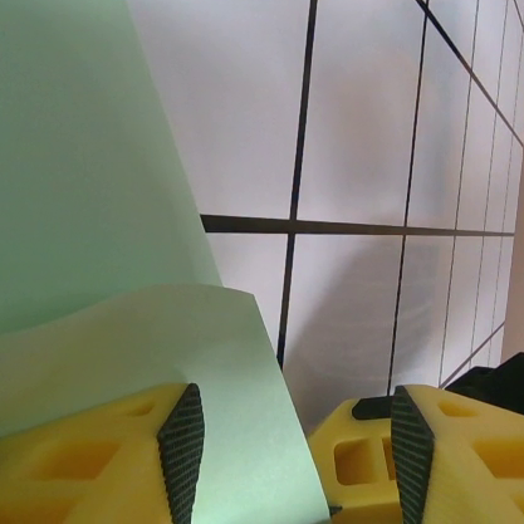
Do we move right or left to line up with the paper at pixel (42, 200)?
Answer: left
